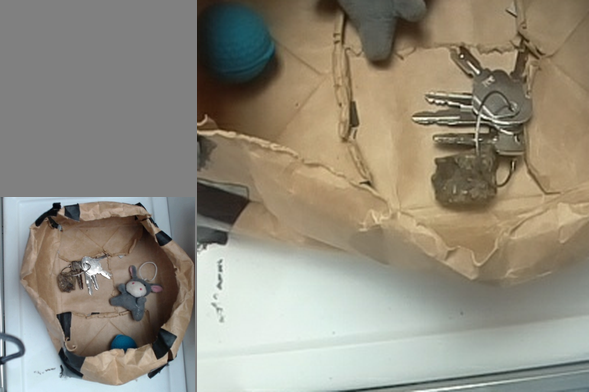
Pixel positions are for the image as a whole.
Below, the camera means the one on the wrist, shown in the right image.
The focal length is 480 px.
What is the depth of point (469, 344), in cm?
27.0
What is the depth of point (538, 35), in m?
0.27
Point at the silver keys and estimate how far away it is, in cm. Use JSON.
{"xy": [475, 109], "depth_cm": 26.5}
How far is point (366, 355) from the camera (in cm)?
27.2
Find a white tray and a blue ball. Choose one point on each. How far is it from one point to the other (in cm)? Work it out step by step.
White tray: pixel (417, 323), depth ≈ 27.1 cm
Blue ball: pixel (235, 42), depth ≈ 23.8 cm
Gap in the image plane ≈ 17.4 cm
Depth gap = 27.1 − 23.8 = 3.3 cm
Total distance = √(gap in the image plane² + depth gap²) = √(17.4² + 3.3²) = 17.7 cm
